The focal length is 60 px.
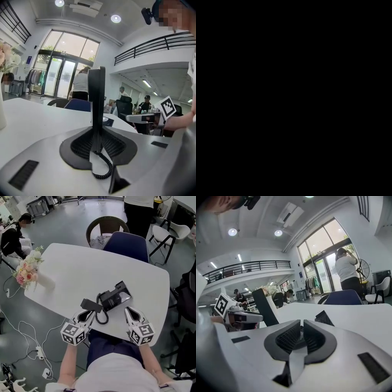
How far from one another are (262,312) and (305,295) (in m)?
4.26

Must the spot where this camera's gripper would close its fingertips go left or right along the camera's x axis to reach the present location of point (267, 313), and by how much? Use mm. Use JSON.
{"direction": "left", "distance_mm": 108}

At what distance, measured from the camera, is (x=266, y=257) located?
405.5 cm

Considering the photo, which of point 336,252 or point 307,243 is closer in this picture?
point 336,252

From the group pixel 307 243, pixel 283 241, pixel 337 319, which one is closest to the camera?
pixel 337 319

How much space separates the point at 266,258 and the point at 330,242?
181.49 inches

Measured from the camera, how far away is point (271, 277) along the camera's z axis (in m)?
4.72

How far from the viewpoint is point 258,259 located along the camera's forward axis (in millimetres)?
3758

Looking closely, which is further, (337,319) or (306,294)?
(306,294)

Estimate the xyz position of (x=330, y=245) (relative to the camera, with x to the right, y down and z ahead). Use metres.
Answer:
(1.970, -2.735, 2.242)

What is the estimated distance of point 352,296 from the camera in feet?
1.28

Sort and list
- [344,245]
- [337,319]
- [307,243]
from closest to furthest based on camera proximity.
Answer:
[337,319]
[344,245]
[307,243]

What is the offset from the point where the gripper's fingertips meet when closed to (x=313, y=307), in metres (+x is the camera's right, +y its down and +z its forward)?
(0.183, 0.090, 0.435)

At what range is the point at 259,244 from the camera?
11.727 feet

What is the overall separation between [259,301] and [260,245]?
5.91 m

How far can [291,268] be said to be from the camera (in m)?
4.90

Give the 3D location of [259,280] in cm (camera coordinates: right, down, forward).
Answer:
(-282.0, -108.0, 444.6)

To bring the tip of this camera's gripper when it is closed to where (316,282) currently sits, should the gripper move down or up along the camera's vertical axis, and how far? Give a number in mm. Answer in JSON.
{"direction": "up", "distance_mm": 729}

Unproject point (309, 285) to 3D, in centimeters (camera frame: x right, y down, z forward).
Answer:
(100.0, -53.7, 364.6)

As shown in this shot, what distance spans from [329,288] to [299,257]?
10.988 ft

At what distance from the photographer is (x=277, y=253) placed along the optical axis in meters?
4.59

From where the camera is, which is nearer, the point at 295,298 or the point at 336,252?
the point at 336,252

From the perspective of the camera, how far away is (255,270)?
3.70 m

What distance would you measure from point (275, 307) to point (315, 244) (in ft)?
14.74

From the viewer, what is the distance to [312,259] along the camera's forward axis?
11.365 ft

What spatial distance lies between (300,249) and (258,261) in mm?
3469

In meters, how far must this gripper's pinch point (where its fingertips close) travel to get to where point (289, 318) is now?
0.41
